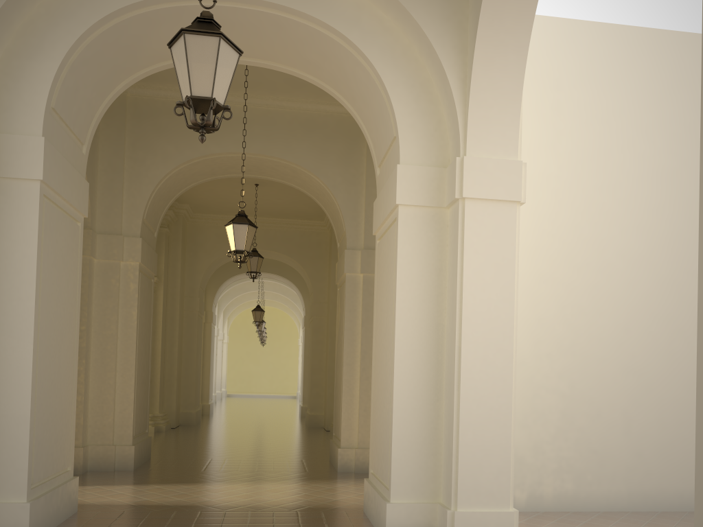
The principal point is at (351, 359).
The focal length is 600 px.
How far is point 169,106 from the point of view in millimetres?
10497

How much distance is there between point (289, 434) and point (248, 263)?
4949 millimetres

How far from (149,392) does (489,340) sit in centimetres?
771

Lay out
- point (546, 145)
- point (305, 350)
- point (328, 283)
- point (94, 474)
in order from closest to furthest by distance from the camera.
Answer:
point (546, 145)
point (94, 474)
point (328, 283)
point (305, 350)

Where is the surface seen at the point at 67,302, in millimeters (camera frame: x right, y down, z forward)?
(-3222, -641, 6824)

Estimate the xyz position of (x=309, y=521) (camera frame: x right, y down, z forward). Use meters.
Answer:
(-0.50, 1.92, 7.09)

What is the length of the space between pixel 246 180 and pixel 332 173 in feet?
16.9

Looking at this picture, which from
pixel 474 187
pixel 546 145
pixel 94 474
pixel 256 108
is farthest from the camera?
pixel 256 108

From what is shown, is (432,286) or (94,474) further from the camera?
(94,474)

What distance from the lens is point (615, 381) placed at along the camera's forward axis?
26.9 ft

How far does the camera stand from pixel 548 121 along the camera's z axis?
8130mm

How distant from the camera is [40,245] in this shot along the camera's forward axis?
5.97m

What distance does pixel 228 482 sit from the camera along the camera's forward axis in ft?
30.9

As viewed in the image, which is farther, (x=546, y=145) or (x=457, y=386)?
(x=546, y=145)

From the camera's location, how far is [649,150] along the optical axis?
8.32 m

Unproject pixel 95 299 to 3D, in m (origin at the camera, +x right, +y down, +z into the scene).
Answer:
(-4.33, -1.01, 10.17)

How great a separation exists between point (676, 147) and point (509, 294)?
14.2 ft

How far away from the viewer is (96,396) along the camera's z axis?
1014 cm

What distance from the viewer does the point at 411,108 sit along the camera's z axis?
6.43 meters

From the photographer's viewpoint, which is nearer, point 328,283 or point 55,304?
point 55,304

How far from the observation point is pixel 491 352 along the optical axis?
240 inches

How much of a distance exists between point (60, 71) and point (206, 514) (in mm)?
5071

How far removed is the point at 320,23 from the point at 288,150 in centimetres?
445
